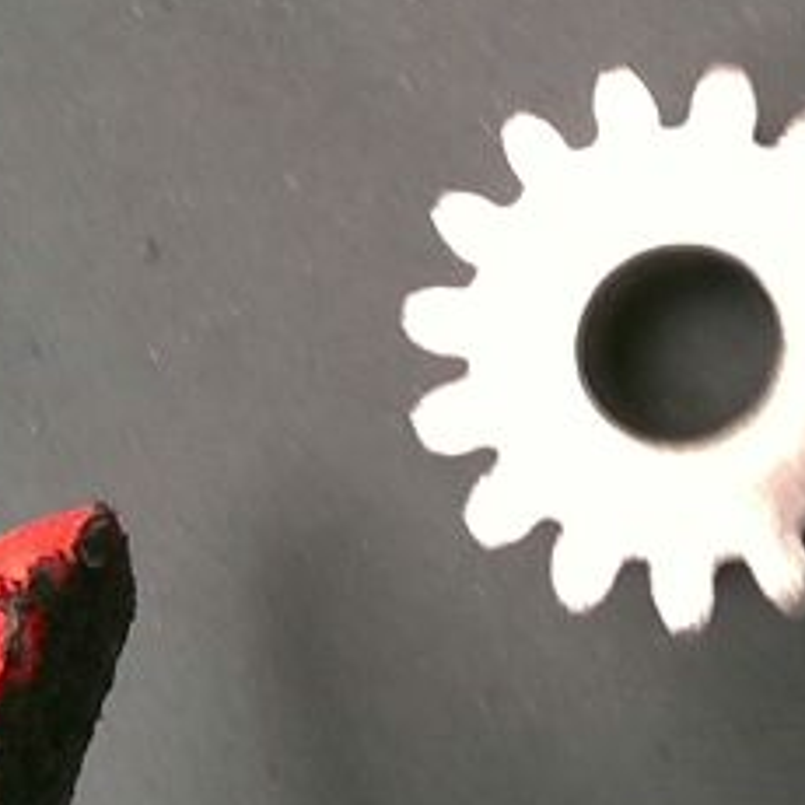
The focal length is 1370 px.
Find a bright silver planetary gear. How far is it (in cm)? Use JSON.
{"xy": [684, 509], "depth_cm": 10.1}
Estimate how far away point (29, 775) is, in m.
0.08
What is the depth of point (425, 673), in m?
0.12
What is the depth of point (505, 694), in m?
0.12
